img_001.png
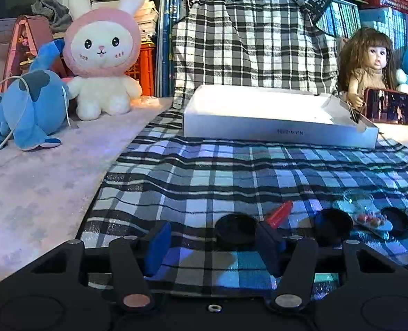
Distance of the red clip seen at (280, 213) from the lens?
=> Approximately 20.6cm.
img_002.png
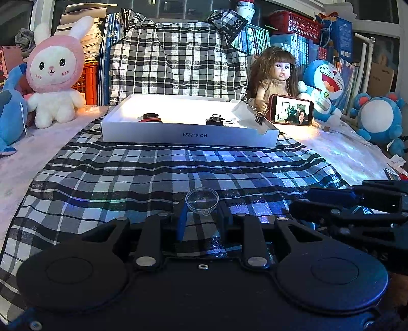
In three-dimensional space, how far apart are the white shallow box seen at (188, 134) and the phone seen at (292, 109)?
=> Approximately 35.1cm.
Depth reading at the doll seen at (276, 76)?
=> Approximately 49.8cm.
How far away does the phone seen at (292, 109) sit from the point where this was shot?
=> Approximately 48.4cm.
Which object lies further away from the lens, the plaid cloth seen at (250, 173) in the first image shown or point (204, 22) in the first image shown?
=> Point (204, 22) in the first image shown.
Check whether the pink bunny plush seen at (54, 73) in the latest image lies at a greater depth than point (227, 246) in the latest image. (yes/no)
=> Yes.
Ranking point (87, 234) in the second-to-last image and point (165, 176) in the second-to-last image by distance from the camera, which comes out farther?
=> Point (165, 176) in the second-to-last image.
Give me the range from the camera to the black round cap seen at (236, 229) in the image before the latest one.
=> Approximately 19.0cm.
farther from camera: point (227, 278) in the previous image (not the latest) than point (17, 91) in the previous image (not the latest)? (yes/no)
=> No.
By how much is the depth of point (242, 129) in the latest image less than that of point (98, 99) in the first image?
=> 19.4cm.
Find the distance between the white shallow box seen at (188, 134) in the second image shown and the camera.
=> Approximately 29.1cm.
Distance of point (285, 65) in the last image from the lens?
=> Approximately 48.0cm.
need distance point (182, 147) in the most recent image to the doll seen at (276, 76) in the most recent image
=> Approximately 39.9cm.
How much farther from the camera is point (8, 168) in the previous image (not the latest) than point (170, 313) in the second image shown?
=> 25.4cm.
